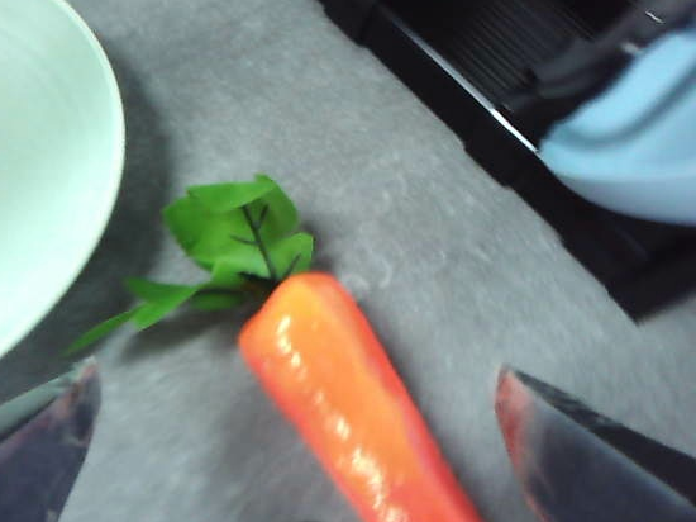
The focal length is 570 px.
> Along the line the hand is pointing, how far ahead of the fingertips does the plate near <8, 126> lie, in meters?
0.118 m
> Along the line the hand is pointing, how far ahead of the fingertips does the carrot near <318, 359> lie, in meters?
0.033 m
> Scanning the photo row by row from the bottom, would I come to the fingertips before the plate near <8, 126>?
yes
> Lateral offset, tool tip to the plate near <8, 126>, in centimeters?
11.6 cm to the left
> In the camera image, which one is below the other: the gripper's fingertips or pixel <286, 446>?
pixel <286, 446>
